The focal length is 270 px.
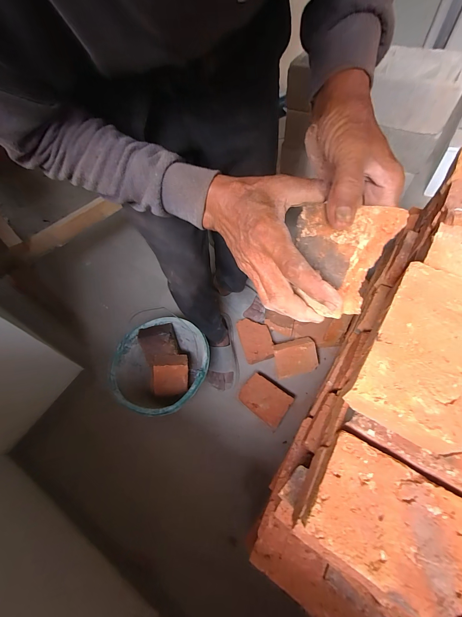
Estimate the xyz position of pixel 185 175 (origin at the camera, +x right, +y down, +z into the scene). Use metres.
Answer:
(-0.047, -0.138, 0.278)

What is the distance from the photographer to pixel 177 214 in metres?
0.313

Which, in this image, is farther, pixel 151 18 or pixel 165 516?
pixel 165 516

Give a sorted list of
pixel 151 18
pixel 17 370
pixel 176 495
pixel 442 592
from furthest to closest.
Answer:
pixel 176 495 → pixel 17 370 → pixel 442 592 → pixel 151 18

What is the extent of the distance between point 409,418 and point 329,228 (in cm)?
18.0

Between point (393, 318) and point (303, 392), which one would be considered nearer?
point (393, 318)

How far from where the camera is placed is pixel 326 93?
0.774ft

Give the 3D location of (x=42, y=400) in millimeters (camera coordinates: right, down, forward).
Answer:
(-510, 247, 728)

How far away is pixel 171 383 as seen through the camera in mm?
789

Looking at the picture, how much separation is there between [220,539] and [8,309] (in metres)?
1.149

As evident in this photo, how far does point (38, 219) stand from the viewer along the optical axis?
1.293 metres

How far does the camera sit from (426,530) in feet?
0.783

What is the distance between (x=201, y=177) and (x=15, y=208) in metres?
1.388

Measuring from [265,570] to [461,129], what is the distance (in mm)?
1540

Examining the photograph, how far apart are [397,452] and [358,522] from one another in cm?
7.8

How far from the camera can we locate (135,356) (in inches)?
32.34

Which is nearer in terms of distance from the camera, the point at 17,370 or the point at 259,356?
the point at 17,370

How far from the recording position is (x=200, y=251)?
0.530 m

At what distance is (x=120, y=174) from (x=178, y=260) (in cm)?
21.7

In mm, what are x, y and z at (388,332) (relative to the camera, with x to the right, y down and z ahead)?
(165, 25, 282)

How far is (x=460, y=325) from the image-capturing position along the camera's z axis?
277 millimetres

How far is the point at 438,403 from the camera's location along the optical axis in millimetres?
240

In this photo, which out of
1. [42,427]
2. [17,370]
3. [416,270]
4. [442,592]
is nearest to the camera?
[442,592]
